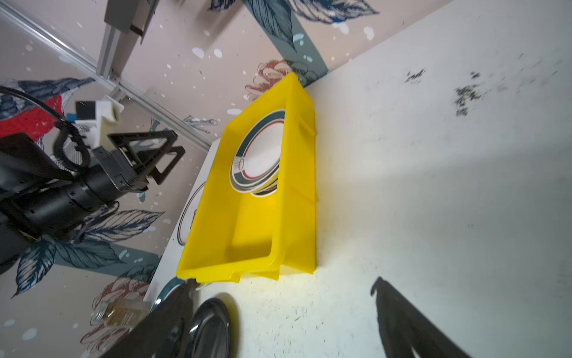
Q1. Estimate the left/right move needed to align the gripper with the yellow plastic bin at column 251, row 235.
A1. 6.5 centimeters left.

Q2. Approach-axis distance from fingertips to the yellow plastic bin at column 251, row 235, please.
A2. About 25.4 centimeters.

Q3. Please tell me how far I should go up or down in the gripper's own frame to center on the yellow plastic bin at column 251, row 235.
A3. 19.7 centimeters down.

